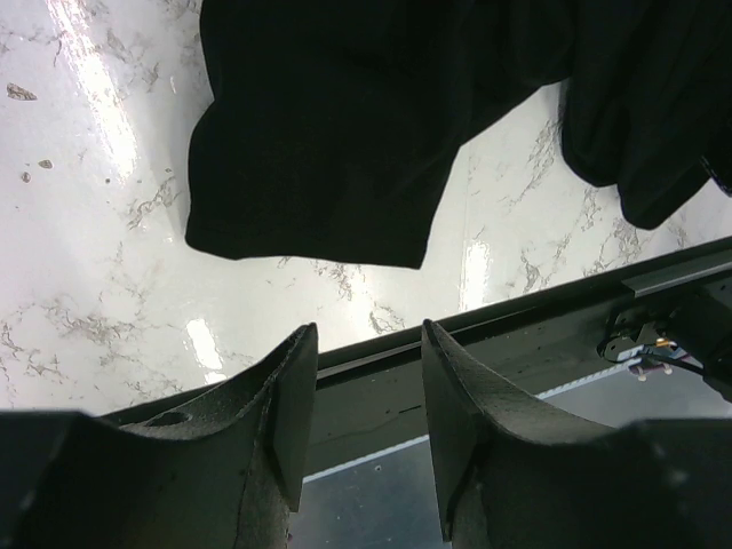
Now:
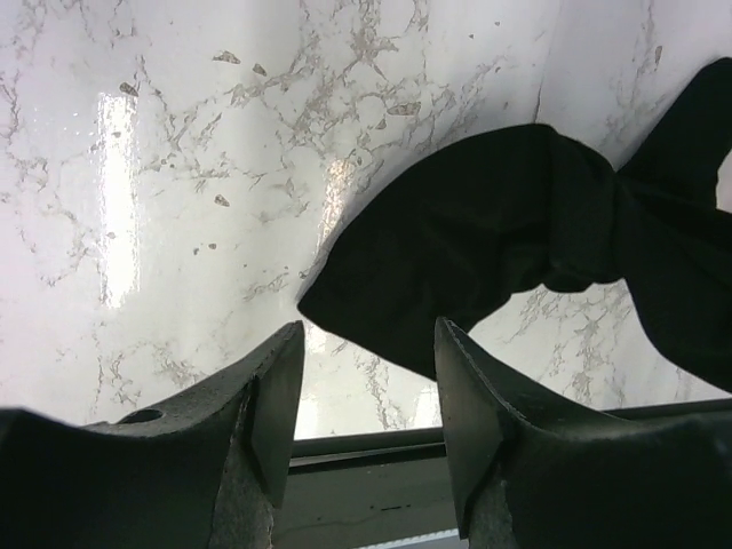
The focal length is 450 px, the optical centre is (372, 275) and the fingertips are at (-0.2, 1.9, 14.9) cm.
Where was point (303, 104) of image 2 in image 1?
out of view
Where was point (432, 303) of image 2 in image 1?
[371, 180]
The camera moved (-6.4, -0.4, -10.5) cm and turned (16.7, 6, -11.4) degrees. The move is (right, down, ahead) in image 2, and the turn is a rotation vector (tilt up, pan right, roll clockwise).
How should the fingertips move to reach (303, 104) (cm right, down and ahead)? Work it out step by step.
Same point in image 1: out of view, so can't triangulate
Depth ≈ 30.6 cm
Right of the camera = (x - centre x) * depth / focal length = (303 - 372) * 30.6 / 450 = -4.7 cm
Down from the camera = (y - centre y) * depth / focal length = (104 - 275) * 30.6 / 450 = -11.6 cm
From the fingertips = (right, down, depth) - fingertips = (-4.7, -11.6, 30.6) - (-0.2, 1.9, 14.9) = (-4.5, -13.5, 15.7) cm
Would closing now pinch that exact spot? no
